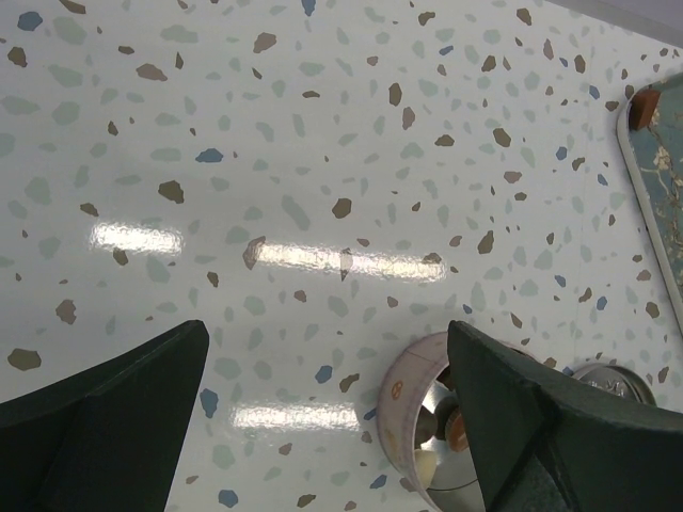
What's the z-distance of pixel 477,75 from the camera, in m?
0.39 m
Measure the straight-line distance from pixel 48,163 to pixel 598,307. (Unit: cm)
49 cm
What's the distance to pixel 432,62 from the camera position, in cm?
37 cm
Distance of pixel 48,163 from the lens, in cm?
28 cm
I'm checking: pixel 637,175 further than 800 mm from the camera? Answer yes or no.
No
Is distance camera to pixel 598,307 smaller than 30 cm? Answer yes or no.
No
